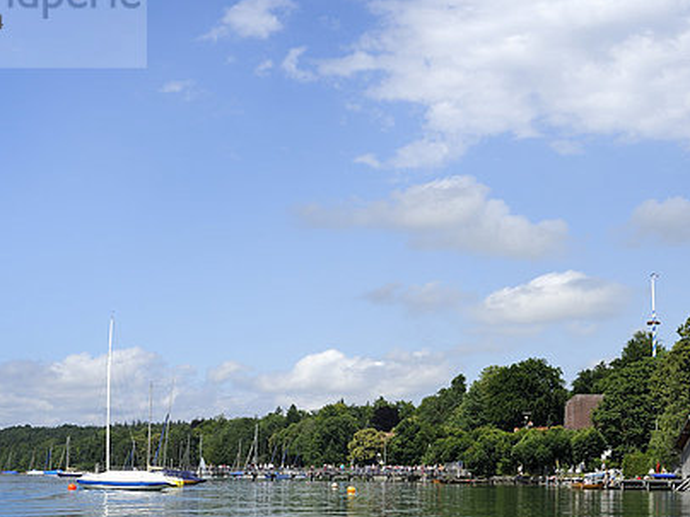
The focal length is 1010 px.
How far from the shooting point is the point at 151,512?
7329 centimetres

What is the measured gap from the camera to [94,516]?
70.2 meters

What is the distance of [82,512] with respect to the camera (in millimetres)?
75529

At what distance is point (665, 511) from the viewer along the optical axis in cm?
6858

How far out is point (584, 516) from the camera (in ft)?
204

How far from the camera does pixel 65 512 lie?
251 ft
